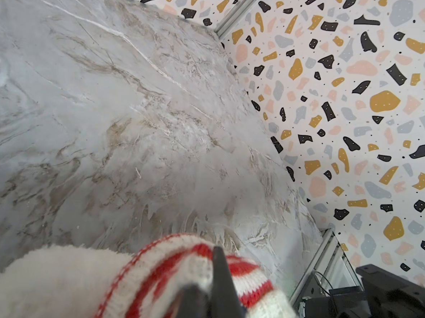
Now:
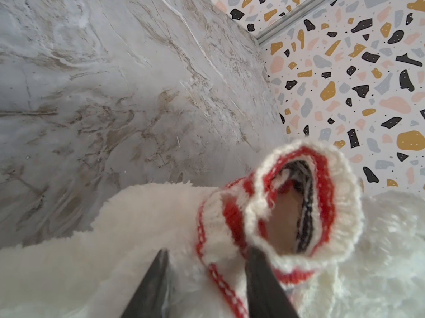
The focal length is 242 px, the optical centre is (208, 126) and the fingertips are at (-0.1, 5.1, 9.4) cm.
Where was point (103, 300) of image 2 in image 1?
out of view
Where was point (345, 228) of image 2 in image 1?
out of view
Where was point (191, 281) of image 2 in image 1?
out of view
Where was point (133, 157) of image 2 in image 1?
[85, 208]
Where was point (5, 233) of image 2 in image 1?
out of view
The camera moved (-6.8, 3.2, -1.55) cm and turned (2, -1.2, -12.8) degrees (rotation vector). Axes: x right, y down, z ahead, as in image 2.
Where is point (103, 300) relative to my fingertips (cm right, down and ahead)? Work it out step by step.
Match in image 1: out of view, so can't triangulate
Estimated depth ≈ 9.5 cm
Right of the camera ≈ -4.1 cm
Down from the camera ≈ 6.4 cm
From the fingertips = (right, down, depth) - fingertips = (-4.1, 6.4, 9.5) - (-0.1, 5.1, 9.4) = (-4.0, 1.3, 0.1) cm
Is that point where the fingertips would close? maybe
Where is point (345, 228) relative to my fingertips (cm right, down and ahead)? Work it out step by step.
Match in image 1: out of view, so can't triangulate
Estimated depth ≈ 9.3 cm
Right of the camera ≈ 5.3 cm
Down from the camera ≈ 3.7 cm
From the fingertips = (right, down, depth) - fingertips = (5.3, 3.7, 9.3) - (-0.1, 5.1, 9.4) = (5.4, -1.4, -0.1) cm
Is that point where the fingertips would close? no
